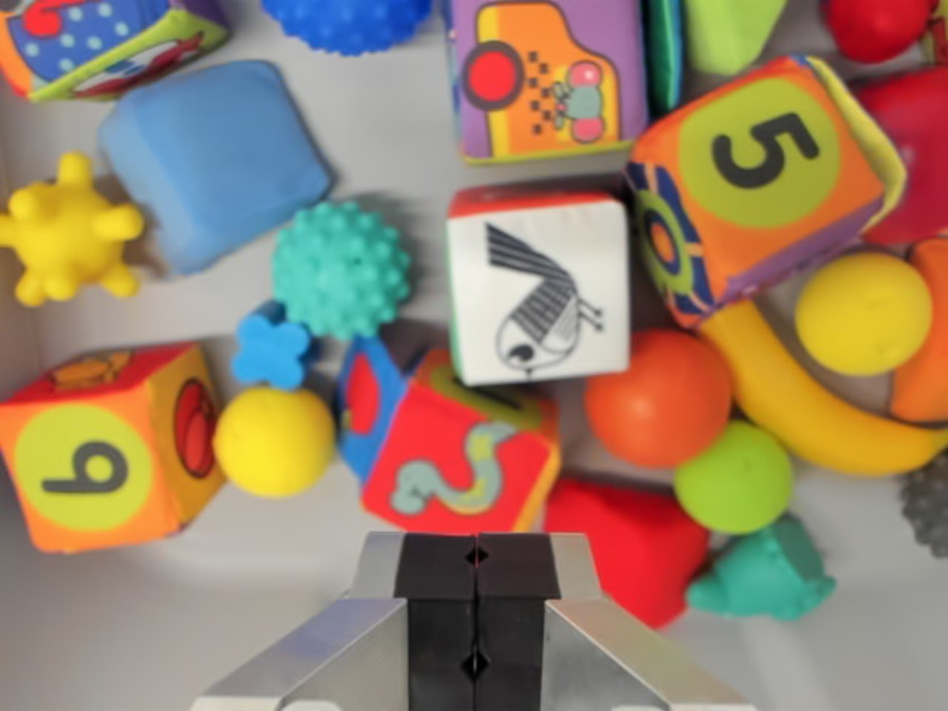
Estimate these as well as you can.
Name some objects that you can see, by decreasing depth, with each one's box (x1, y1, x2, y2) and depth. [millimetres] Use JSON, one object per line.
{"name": "yellow toy banana", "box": [699, 301, 948, 477], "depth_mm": 386}
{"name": "green ball", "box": [674, 422, 792, 535], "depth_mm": 385}
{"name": "yellow ball", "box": [213, 387, 335, 498], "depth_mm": 380}
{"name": "yellow ball", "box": [795, 252, 932, 376], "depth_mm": 360}
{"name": "orange ball", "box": [585, 329, 732, 468], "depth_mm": 359}
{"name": "blue fabric cube", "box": [99, 61, 329, 274], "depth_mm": 359}
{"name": "orange number cube", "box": [0, 344, 224, 553], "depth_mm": 358}
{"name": "yellow knobby toy", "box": [0, 153, 144, 307], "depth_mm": 355}
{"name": "teal spiky ball", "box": [273, 201, 410, 339], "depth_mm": 347}
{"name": "white bird cube", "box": [447, 185, 631, 385], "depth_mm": 331}
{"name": "orange number cube", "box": [627, 56, 905, 327], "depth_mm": 305}

